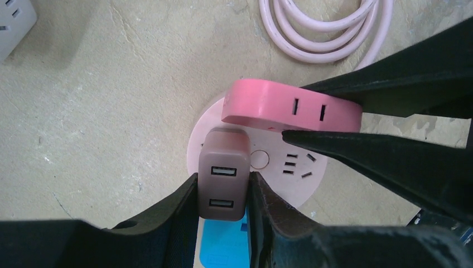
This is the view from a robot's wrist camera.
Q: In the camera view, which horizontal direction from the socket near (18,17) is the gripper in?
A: Right
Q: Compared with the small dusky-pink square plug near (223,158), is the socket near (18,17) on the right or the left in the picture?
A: Left
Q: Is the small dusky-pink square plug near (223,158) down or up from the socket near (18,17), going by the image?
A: Down
